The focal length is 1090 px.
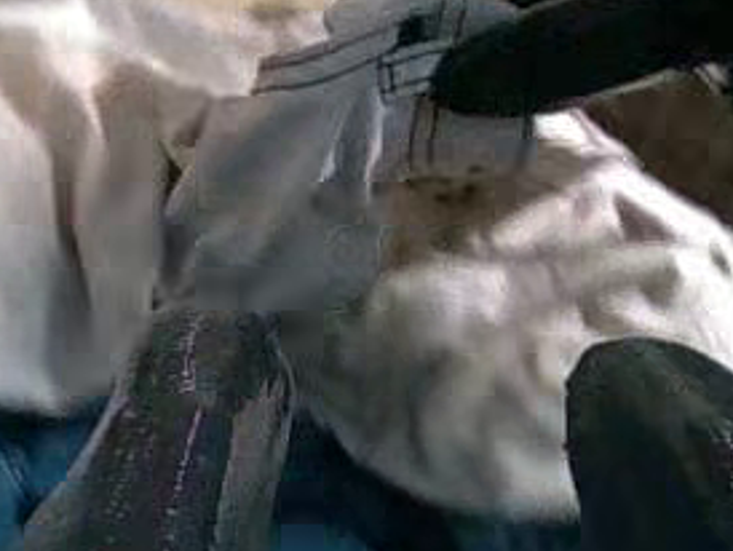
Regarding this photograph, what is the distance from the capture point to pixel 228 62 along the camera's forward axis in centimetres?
43.5

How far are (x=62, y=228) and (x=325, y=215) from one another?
3.10 inches

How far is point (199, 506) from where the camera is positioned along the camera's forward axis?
0.223 feet

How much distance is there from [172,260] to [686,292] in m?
0.178

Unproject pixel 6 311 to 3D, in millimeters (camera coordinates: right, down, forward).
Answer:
(-101, 10, 302)

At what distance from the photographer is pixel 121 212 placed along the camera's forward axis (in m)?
0.323

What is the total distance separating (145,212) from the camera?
324 mm

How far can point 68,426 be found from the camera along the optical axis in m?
0.312

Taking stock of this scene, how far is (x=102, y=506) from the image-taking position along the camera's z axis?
2.67 inches

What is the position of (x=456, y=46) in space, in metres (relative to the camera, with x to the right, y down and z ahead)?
(0.023, -0.060, 0.284)

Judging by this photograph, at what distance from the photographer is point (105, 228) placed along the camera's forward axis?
1.050 feet

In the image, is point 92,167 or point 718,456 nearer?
point 718,456

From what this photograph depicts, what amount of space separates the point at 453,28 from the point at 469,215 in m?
0.136

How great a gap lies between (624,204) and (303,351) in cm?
13.6

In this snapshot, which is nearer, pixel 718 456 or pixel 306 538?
pixel 718 456

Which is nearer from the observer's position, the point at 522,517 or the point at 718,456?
the point at 718,456

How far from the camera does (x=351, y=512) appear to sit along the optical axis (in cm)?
33.7

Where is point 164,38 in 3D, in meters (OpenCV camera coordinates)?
(-0.083, -0.097, 0.445)

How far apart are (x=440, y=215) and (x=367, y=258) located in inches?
3.97

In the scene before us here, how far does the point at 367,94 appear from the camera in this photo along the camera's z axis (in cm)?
29.0

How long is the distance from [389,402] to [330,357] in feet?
0.088
